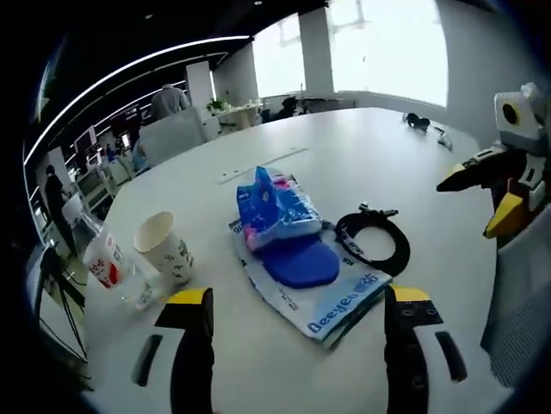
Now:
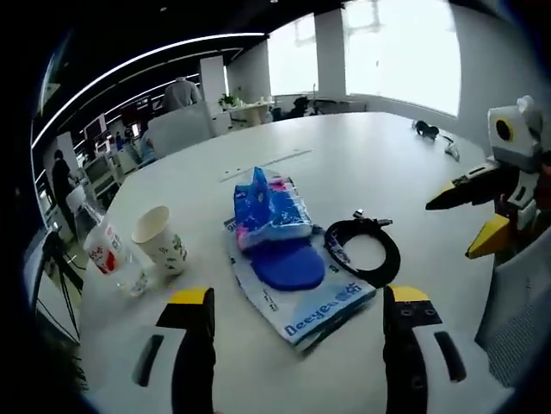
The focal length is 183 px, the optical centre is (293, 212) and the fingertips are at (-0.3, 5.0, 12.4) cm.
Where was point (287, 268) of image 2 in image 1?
[300, 265]
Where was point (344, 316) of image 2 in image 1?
[366, 306]
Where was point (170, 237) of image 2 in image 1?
[176, 243]
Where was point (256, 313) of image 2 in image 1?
[275, 314]
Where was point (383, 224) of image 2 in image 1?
[389, 215]
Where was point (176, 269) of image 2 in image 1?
[183, 277]
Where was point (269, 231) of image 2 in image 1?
[279, 229]
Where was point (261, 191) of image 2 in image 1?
[265, 189]
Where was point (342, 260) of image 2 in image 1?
[356, 252]
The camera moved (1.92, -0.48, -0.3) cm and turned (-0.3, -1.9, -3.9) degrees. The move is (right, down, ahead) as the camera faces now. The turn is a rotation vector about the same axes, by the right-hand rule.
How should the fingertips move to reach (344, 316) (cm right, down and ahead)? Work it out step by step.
In image 1: (366, 306)
Lens distortion: too large to triangulate
Estimated depth ≈ 15.6 cm
Right of the camera ≈ 5.1 cm
Down from the camera ≈ 10.4 cm
From the fingertips = (right, down, depth) - fingertips = (5.1, 10.4, 15.6) - (-0.3, 5.0, 12.4) = (5.4, 5.4, 3.2) cm
Between the fingers? no
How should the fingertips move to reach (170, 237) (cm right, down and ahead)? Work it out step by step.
In image 1: (176, 243)
Lens distortion: too large to triangulate
Estimated depth ≈ 19.2 cm
Right of the camera ≈ -15.6 cm
Down from the camera ≈ 3.2 cm
From the fingertips = (right, down, depth) - fingertips = (-15.6, 3.2, 19.2) - (-0.3, 5.0, 12.4) = (-15.3, -1.8, 6.8) cm
Between the fingers? no
